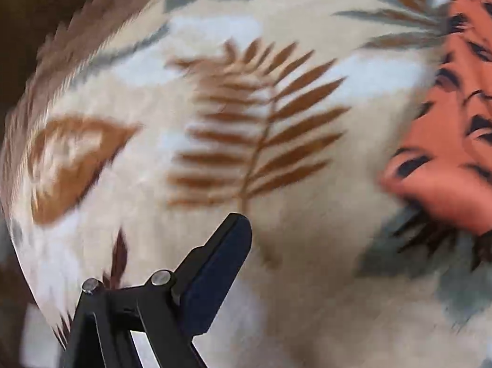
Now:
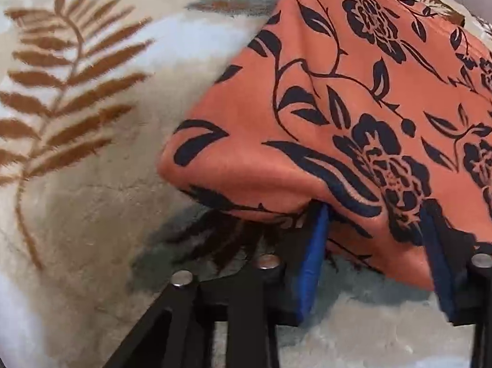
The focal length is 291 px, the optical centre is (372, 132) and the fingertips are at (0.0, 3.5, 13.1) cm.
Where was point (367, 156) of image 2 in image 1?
out of view
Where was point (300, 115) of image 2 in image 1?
[482, 139]
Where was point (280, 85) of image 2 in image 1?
[466, 115]
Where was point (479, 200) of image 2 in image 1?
out of view
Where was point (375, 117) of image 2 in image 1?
out of view
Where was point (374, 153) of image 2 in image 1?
out of view
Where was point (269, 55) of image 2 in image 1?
[453, 90]
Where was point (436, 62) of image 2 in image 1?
out of view
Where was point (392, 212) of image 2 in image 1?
out of view
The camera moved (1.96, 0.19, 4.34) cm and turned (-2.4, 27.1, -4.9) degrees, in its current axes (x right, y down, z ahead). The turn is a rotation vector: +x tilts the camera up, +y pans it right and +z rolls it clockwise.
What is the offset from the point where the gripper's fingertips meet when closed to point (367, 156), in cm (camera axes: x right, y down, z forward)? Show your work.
In image 1: out of view, so can't triangulate
Depth ~ 14.8 cm
Right of the camera = (x - centre x) * depth / focal length = (367 - 372) * 14.8 / 291 = -0.3 cm
Down from the camera = (y - centre y) * depth / focal length = (156 - 132) * 14.8 / 291 = 1.2 cm
From the fingertips = (right, down, depth) - fingertips = (-0.3, 1.2, 14.8) - (0.0, 3.5, 13.1) = (-0.3, -2.3, 1.7) cm
Would the fingertips close on that exact spot? no
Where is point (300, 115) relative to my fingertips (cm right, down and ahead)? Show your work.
In image 1: (482, 139)
Lens distortion: too large to triangulate
Depth ~ 11.3 cm
Right of the camera = (x - centre x) * depth / focal length = (300 - 372) * 11.3 / 291 = -2.8 cm
Down from the camera = (y - centre y) * depth / focal length = (115 - 132) * 11.3 / 291 = -0.7 cm
From the fingertips = (right, down, depth) - fingertips = (-2.8, -0.7, 11.3) - (0.0, 3.5, 13.1) = (-2.8, -4.2, -1.8) cm
Would the fingertips close on that exact spot? no
